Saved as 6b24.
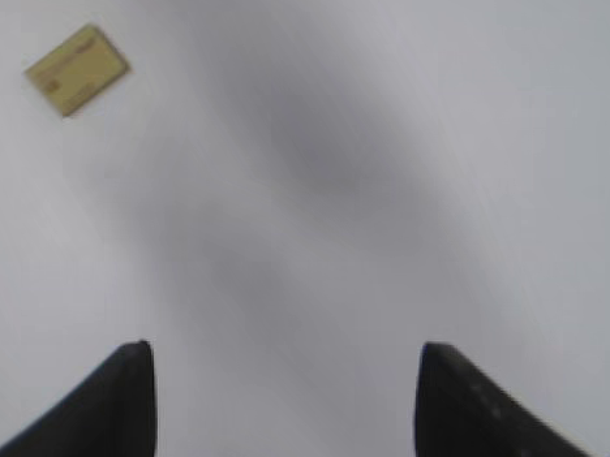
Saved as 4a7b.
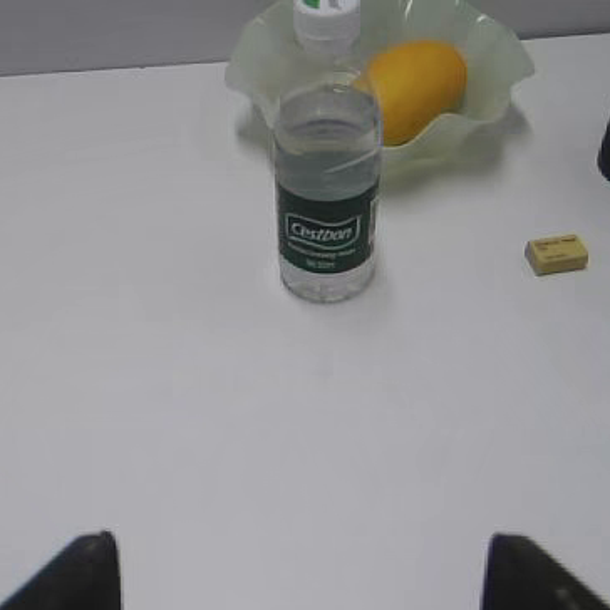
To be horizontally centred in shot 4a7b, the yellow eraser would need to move left.
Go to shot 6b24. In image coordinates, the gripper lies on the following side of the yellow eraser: right.
